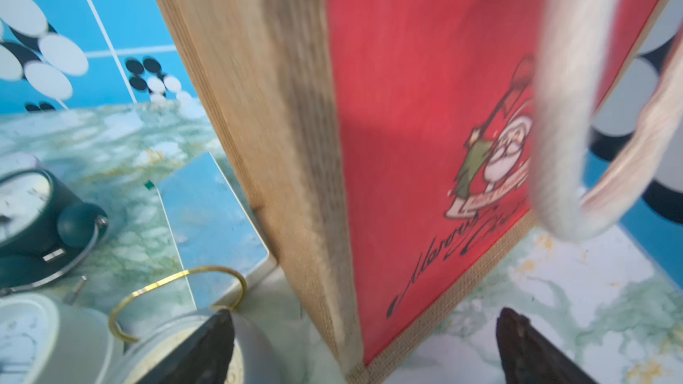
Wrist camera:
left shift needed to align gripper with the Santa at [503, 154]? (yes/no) No
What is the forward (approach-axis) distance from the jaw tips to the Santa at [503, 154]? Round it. Looking down the gripper's axis, the fingertips are behind the Santa at [503, 154] by 6 cm.
